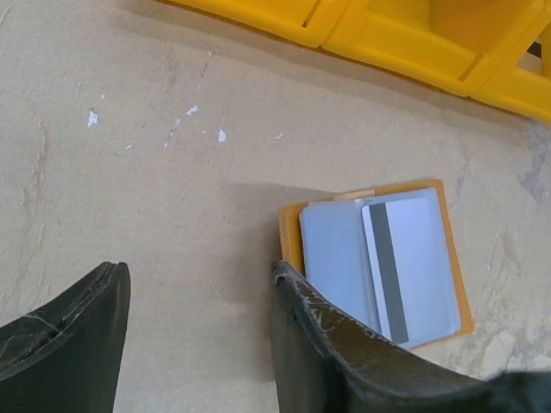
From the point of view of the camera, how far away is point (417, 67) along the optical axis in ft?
1.05

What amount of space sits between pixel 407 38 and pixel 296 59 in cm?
6.5

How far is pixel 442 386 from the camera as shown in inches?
2.66

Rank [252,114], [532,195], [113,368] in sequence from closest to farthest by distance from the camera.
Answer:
[113,368] → [252,114] → [532,195]

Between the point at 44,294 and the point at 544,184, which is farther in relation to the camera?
the point at 544,184

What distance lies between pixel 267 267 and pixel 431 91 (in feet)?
0.60

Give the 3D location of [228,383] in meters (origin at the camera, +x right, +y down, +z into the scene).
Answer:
(-0.025, 0.093, 0.268)

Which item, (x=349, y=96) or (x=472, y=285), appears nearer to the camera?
(x=349, y=96)

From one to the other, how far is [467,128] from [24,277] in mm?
314

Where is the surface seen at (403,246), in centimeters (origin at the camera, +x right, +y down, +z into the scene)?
(7.8, 2.4, 32.6)

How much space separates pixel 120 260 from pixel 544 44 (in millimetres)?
380

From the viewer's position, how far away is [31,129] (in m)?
0.23

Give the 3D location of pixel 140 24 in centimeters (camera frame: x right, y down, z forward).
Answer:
(-7.1, -9.6, 26.1)

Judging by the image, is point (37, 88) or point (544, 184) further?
point (544, 184)

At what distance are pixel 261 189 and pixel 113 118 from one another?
3.58 inches

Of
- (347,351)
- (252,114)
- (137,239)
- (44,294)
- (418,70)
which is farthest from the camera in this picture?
(418,70)

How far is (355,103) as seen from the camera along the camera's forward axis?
0.33 m

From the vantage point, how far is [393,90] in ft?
1.15

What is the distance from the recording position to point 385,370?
0.07 meters

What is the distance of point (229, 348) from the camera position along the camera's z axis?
0.888 ft

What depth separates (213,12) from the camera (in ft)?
0.85

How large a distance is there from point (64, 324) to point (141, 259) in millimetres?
161

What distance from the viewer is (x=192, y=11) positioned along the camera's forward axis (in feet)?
0.91
